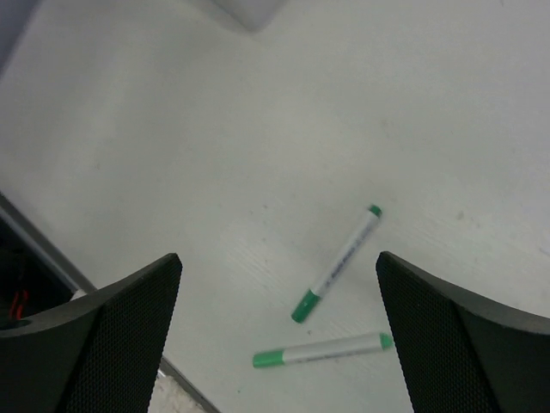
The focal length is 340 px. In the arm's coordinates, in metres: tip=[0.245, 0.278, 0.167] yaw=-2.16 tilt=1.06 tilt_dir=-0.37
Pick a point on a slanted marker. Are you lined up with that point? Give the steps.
Slanted marker: at (340, 261)
Spot straight below the gripper: (343, 256)
Error right in the picture ≈ -0.003 m
Error up in the picture ≈ -0.004 m
Picture right, in the arm's axes = (cos(yaw), sin(yaw)) = (cos(-2.16), sin(-2.16)) = (-0.556, -0.831)
Picture up, in the arm's axes = (-sin(yaw), cos(yaw)) = (0.831, -0.556)
Move = error right × picture right + error up × picture up = -0.003 × (-0.556, -0.831) + (-0.004) × (0.831, -0.556) = (-0.002, 0.005) m
New position = tip + move = (0.245, 0.278) + (-0.002, 0.005) = (0.243, 0.283) m
Distance to move = √((-0.002)² + 0.005²) = 0.005 m
Lined up (within 0.02 m)? 0.005 < 0.02, so yes
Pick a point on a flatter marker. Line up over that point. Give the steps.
Flatter marker: at (318, 350)
Spot straight below the gripper: (343, 256)
Error right in the picture ≈ -0.023 m
Error up in the picture ≈ -0.079 m
Picture right, in the arm's axes = (cos(yaw), sin(yaw)) = (cos(-2.16), sin(-2.16)) = (-0.556, -0.831)
Picture up, in the arm's axes = (-sin(yaw), cos(yaw)) = (0.831, -0.556)
Move = error right × picture right + error up × picture up = -0.023 × (-0.556, -0.831) + (-0.079) × (0.831, -0.556) = (-0.053, 0.063) m
New position = tip + move = (0.245, 0.278) + (-0.053, 0.063) = (0.192, 0.341) m
Distance to move = √((-0.053)² + 0.063²) = 0.082 m
Lined up to begin with (within 0.02 m)? 0.082 ≥ 0.02, so no
